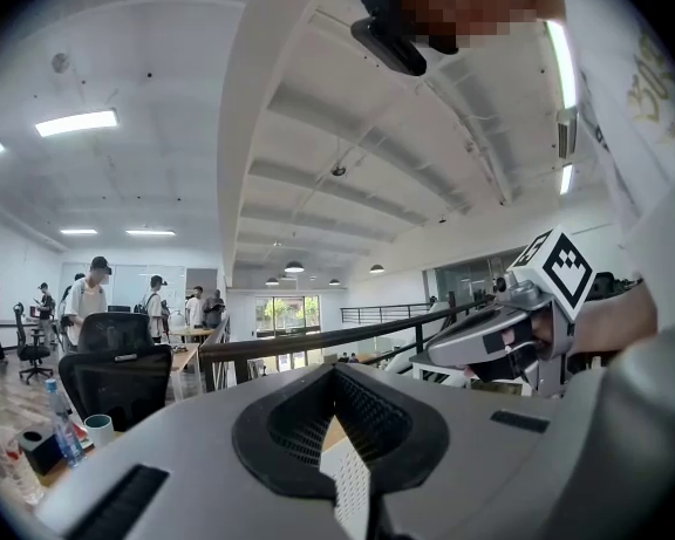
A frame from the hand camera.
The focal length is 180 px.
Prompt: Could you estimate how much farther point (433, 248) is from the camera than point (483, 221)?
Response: 3.5 feet

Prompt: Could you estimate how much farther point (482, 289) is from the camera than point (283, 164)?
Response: 5.9 feet

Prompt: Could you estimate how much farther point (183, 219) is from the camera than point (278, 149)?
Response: 3.7 feet

